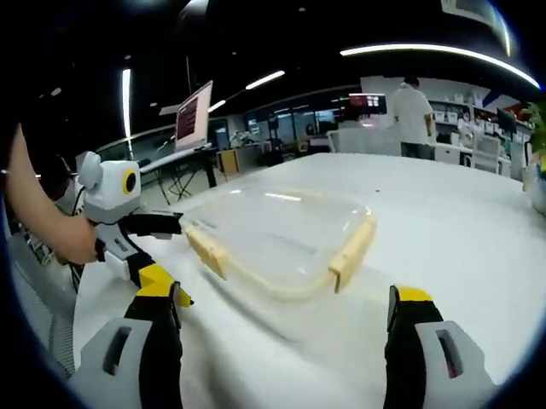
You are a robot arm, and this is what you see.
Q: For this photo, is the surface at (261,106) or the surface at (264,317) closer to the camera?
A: surface at (264,317)
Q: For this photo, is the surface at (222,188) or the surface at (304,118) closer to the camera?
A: surface at (222,188)
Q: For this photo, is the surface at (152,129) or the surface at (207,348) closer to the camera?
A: surface at (207,348)
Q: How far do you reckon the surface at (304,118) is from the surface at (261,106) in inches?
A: 55.2
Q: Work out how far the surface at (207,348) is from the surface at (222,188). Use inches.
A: 20.1
